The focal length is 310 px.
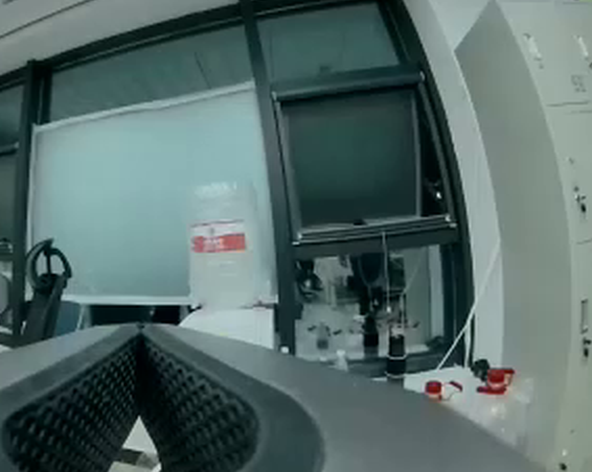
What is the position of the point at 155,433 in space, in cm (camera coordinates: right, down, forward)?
(-4.2, 7.2, 9.9)

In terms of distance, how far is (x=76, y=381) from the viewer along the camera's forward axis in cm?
6.8

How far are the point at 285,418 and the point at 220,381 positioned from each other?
0.020 m

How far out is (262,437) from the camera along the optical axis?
0.064 m

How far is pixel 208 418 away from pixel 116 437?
0.132ft

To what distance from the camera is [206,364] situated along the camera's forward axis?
0.088m

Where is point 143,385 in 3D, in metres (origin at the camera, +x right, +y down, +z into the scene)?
(-0.048, 0.055, 0.099)

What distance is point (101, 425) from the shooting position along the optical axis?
3.19 inches

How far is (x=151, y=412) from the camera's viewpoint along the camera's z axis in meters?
0.100

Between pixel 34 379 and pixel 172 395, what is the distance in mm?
44

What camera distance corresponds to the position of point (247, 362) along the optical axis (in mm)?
92

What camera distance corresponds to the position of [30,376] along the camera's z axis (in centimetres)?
5.7

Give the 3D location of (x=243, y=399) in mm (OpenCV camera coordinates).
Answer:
(-10, 40, 75)

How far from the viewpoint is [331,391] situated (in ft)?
0.266

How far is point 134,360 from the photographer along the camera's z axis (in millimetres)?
96
